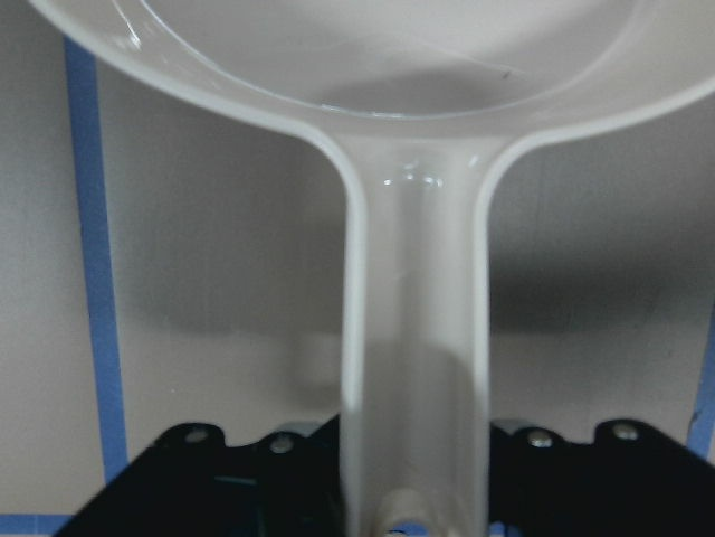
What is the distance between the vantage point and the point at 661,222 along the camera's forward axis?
19.5 centimetres

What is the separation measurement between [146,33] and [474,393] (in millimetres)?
139

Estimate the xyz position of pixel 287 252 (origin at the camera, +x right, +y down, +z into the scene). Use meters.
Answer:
(-0.029, -0.005, 0.189)

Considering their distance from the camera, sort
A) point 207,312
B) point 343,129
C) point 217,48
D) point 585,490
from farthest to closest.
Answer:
point 207,312 > point 217,48 > point 343,129 > point 585,490

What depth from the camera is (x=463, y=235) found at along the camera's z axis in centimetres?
13.2

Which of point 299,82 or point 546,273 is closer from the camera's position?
point 299,82

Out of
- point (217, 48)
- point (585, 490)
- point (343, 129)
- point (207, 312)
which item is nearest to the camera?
point (585, 490)

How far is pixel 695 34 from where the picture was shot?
0.154m

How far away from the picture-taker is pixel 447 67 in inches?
6.90

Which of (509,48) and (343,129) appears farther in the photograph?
(509,48)

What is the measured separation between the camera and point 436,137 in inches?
5.53

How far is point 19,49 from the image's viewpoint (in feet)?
0.556

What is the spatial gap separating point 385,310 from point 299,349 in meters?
0.075

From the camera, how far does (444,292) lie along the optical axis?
0.436ft

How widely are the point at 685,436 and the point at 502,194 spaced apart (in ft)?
0.430

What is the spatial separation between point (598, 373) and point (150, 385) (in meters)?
0.174

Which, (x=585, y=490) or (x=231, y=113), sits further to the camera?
(x=231, y=113)

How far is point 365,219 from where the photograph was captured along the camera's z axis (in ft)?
0.427

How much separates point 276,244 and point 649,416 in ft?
0.544

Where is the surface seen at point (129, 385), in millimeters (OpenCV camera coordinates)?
(-90, 45, 197)

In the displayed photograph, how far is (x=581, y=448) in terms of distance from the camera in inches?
4.23

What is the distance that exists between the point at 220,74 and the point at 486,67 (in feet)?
0.288

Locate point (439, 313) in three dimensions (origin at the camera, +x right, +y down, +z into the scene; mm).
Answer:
(18, 12, 133)
